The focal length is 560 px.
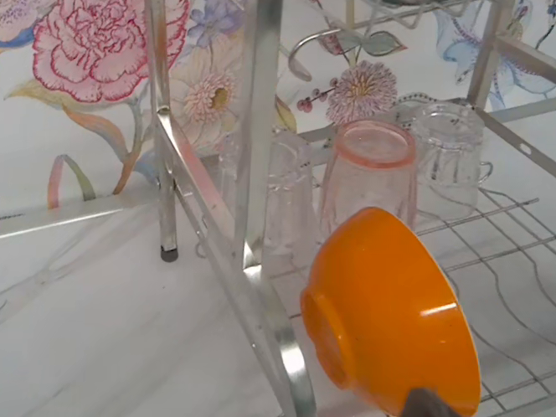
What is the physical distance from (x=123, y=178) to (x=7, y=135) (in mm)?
138

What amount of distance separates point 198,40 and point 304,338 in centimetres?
27.7

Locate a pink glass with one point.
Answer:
[365, 172]

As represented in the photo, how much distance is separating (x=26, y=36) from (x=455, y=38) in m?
0.497

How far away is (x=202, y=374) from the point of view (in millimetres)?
449

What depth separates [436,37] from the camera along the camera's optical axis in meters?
0.706

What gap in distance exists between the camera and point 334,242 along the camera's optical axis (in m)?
0.374

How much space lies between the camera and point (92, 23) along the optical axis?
1.610ft

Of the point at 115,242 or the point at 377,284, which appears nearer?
the point at 377,284

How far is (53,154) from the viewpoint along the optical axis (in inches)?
21.51

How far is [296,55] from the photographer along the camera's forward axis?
62.7 centimetres

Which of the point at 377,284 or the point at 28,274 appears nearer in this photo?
the point at 377,284

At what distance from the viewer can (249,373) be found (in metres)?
0.456

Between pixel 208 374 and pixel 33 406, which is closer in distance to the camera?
pixel 33 406

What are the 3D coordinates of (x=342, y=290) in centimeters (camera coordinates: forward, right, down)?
(35.3, 3.1, 4.1)

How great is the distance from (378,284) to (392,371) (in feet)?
0.137

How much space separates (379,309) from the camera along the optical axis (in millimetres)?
342

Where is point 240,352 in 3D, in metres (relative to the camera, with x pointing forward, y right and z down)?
(0.469, -0.034, 0.101)
